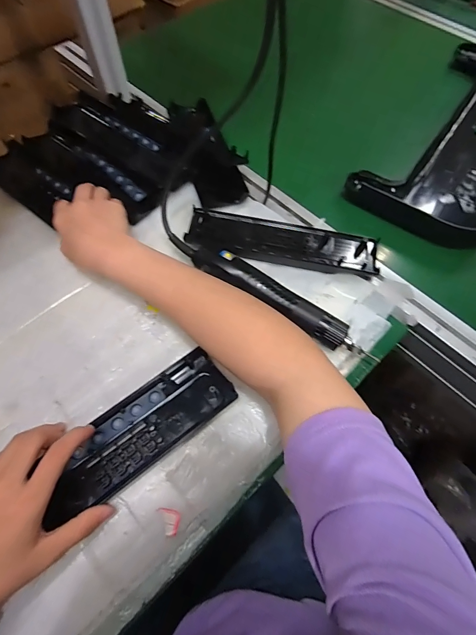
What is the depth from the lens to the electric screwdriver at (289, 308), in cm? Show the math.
Edges: (196, 249), (362, 352)
Real size across the view ≈ 22.5 cm
Apparent size = √((362 − 196)² + (352 − 249)²) = 195 px
Focal length ≈ 350 px
Depth = focal length × real size ÷ apparent size = 350 × 22.5 ÷ 195 = 40.4 cm
